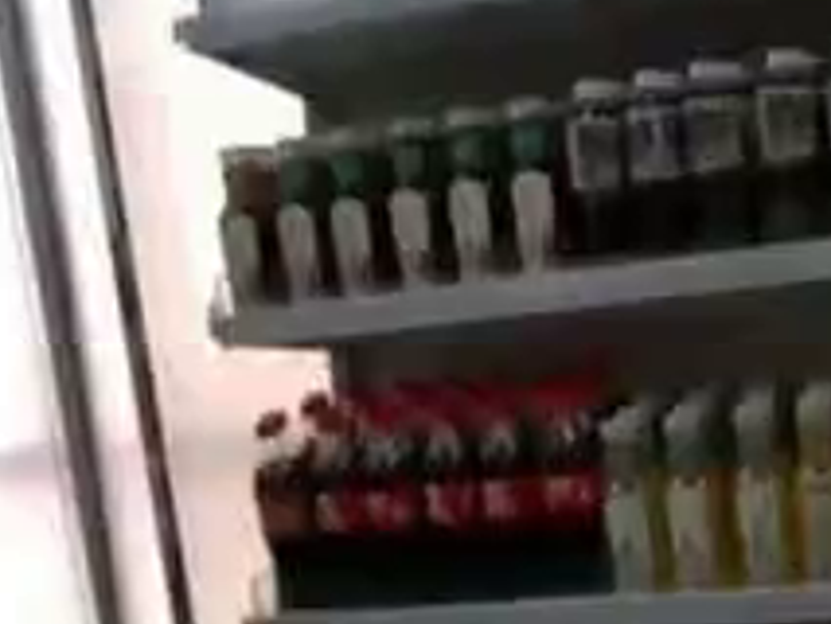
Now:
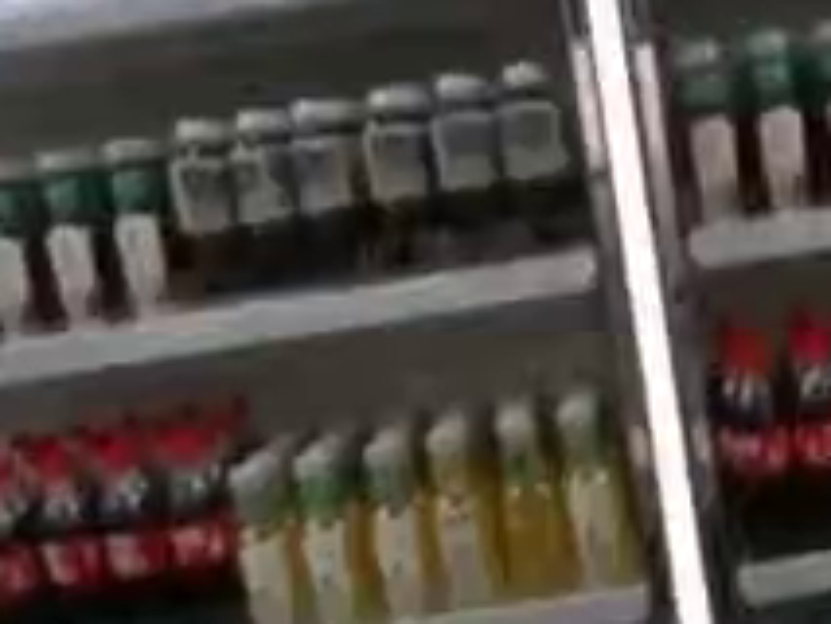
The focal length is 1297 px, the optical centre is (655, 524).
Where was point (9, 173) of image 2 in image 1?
[421, 129]
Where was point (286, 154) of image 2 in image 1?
[679, 114]
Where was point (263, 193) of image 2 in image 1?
[654, 153]
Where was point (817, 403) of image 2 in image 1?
out of view
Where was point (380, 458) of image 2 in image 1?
[748, 422]
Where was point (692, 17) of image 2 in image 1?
out of view
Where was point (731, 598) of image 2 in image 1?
out of view
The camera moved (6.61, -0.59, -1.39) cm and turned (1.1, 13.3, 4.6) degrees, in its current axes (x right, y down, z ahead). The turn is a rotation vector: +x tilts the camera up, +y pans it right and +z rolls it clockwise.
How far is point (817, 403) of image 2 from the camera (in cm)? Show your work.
Same point in image 1: out of view, so can't triangulate
Estimated depth ≈ 138.8 cm
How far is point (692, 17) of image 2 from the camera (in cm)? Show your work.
Same point in image 1: out of view, so can't triangulate
Estimated depth ≈ 153.7 cm
